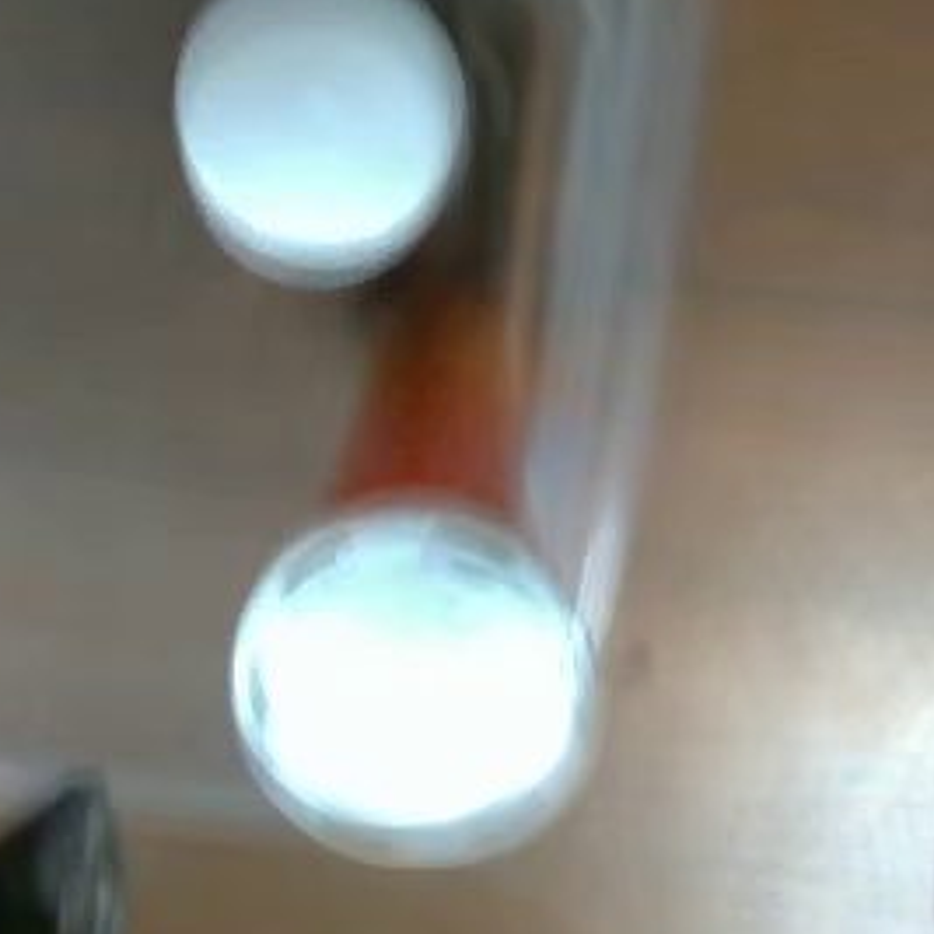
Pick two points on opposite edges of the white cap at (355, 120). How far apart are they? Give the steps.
True span ≈ 3.3 cm
Edges: (180, 120), (467, 120)
Span in pixels = 467 - 180 = 287 px
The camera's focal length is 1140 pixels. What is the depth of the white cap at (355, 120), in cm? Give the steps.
Distance from the camera = focal length * true span / span in pixels = 1140 * 3.3 / 287 = 13.1 cm
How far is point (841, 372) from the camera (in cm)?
25.3
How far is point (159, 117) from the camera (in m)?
0.238
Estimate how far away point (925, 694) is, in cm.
27.5
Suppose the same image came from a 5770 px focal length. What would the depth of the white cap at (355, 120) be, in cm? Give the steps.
Distance from the camera = focal length * true span / span in pixels = 5770 * 3.3 / 287 = 66.3 cm
